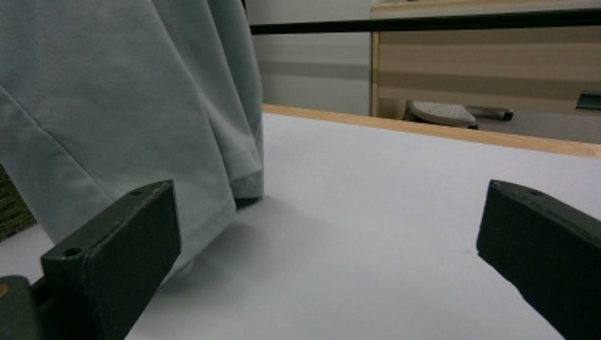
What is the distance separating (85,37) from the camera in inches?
6.96

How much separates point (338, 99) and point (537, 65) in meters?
0.858

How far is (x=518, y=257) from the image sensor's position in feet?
0.269

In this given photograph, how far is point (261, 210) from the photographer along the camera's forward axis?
0.326 m

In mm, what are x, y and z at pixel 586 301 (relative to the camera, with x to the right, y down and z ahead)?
(61, 28, 66)

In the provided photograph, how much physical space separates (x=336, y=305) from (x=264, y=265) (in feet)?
0.229

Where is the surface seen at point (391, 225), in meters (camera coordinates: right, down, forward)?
(0.085, 0.052, 0.286)

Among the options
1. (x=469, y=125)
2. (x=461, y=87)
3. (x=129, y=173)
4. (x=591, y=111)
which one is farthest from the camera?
(x=469, y=125)

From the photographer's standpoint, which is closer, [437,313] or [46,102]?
[46,102]

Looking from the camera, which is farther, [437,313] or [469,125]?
[469,125]

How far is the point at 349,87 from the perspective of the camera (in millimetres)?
1598

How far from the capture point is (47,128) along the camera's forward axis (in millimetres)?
173

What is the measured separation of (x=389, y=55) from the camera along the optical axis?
1.456 metres

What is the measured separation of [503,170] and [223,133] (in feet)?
1.033

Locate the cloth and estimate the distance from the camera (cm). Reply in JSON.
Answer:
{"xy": [126, 99], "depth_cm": 19.3}

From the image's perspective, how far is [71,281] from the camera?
0.170 ft

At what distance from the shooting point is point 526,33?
1149mm

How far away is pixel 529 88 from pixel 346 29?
765 mm
